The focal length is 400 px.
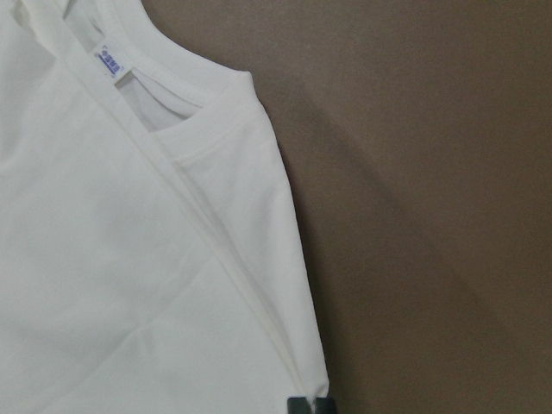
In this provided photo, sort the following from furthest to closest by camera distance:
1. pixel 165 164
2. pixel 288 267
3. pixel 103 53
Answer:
pixel 103 53 > pixel 165 164 > pixel 288 267

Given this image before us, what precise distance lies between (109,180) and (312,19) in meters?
0.155

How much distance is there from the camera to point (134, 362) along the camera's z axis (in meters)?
0.222

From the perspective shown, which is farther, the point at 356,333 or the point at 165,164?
the point at 165,164

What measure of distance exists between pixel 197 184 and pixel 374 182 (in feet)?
0.325

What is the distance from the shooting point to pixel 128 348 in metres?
0.224

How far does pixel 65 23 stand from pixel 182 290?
0.643 feet

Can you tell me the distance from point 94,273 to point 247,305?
0.104m

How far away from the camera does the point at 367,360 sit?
0.668ft

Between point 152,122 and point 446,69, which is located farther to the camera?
point 152,122

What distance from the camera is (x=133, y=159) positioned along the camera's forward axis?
0.240m

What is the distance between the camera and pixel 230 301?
7.90 inches

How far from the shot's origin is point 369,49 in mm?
222

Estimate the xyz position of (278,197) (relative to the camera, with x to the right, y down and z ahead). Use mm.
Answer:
(1, -4, 211)

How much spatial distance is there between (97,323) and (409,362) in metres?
0.173

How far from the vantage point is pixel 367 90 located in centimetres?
22.0

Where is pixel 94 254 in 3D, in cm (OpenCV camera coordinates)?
(-10.9, 2.9, 23.9)

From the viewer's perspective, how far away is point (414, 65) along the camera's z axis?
216 millimetres

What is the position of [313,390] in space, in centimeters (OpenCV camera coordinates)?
(1.4, 7.0, 15.2)

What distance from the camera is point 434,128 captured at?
8.26 inches

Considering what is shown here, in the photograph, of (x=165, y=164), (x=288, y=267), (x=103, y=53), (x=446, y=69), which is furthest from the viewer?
(x=103, y=53)

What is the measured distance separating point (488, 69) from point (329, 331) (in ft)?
0.526
